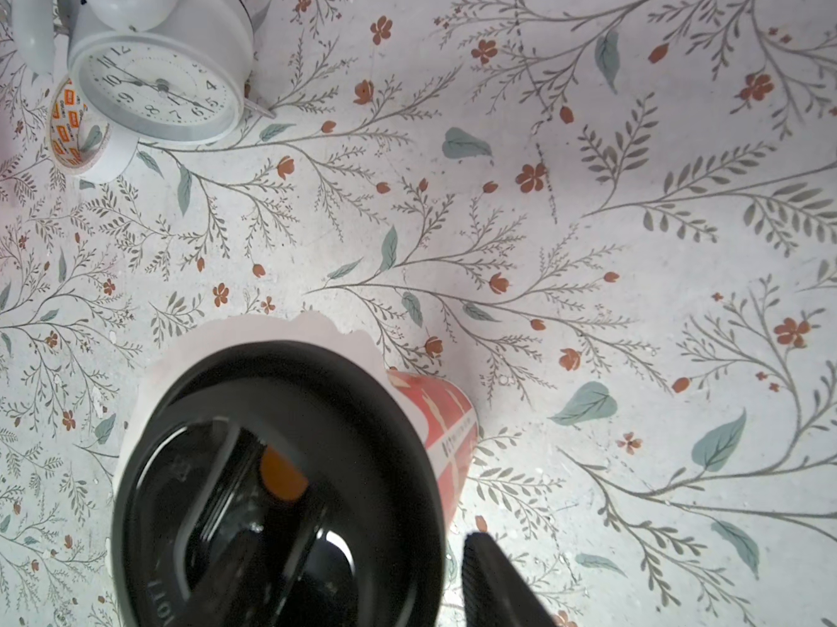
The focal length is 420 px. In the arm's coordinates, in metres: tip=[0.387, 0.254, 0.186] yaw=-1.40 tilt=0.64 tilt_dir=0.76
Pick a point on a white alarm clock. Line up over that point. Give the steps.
White alarm clock: pixel (160, 53)
Where the gripper would land: (366, 558)
Error right in the picture ≈ -0.161 m
Error up in the picture ≈ 0.200 m
Picture right, in the arm's axes = (cos(yaw), sin(yaw)) = (cos(-1.40), sin(-1.40)) = (0.170, -0.985)
Picture up, in the arm's axes = (-sin(yaw), cos(yaw)) = (0.985, 0.170)
Move = error right × picture right + error up × picture up = -0.161 × (0.170, -0.985) + 0.200 × (0.985, 0.170) = (0.170, 0.193) m
Goal = tip + move = (0.387, 0.254) + (0.170, 0.193) = (0.557, 0.447) m
Length of the move = √(0.170² + 0.193²) = 0.257 m
Already lined up (within 0.02 m)? 0.257 ≥ 0.02, so no
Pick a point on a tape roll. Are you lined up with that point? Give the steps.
Tape roll: pixel (106, 140)
Where the gripper would land: (366, 558)
Error right in the picture ≈ -0.301 m
Error up in the picture ≈ 0.205 m
Picture right, in the arm's axes = (cos(yaw), sin(yaw)) = (cos(-1.40), sin(-1.40)) = (0.170, -0.985)
Picture up, in the arm's axes = (-sin(yaw), cos(yaw)) = (0.985, 0.170)
Move = error right × picture right + error up × picture up = -0.301 × (0.170, -0.985) + 0.205 × (0.985, 0.170) = (0.151, 0.331) m
Goal = tip + move = (0.387, 0.254) + (0.151, 0.331) = (0.538, 0.585) m
Length of the move = √(0.151² + 0.331²) = 0.364 m
Lined up (within 0.02 m)? 0.364 ≥ 0.02, so no
